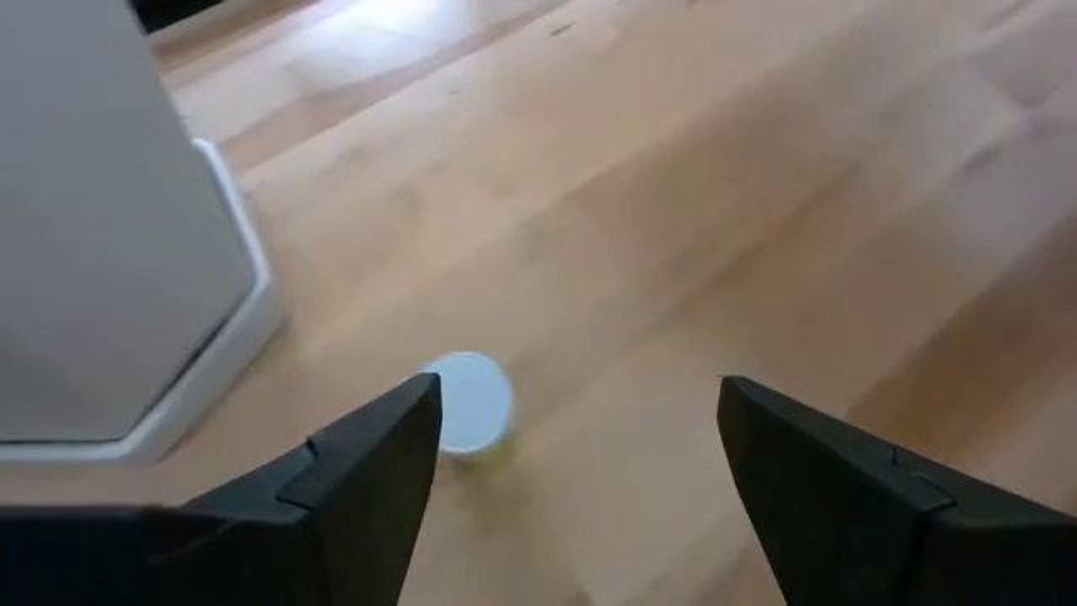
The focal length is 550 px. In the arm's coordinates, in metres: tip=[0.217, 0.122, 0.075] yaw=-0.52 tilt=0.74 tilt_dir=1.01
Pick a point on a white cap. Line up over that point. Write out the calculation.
White cap: pixel (488, 413)
Going straight down, the gripper lands at: (561, 459)
Error right in the image ≈ -0.023 m
Error up in the image ≈ 0.004 m
Image right, in the arm's axes = (cos(yaw), sin(yaw)) = (cos(-0.52), sin(-0.52)) = (0.868, -0.497)
Image up, in the arm's axes = (-sin(yaw), cos(yaw)) = (0.497, 0.868)
Move = error right * image right + error up * image up = -0.023 * (0.868, -0.497) + 0.004 * (0.497, 0.868) = (-0.018, 0.015) m
New position = tip + move = (0.217, 0.122) + (-0.018, 0.015) = (0.199, 0.137) m
Distance to move = sqrt((-0.018)^2 + 0.015^2) = 0.023 m
Already lined up (within 0.02 m)? 0.023 >= 0.02, so no
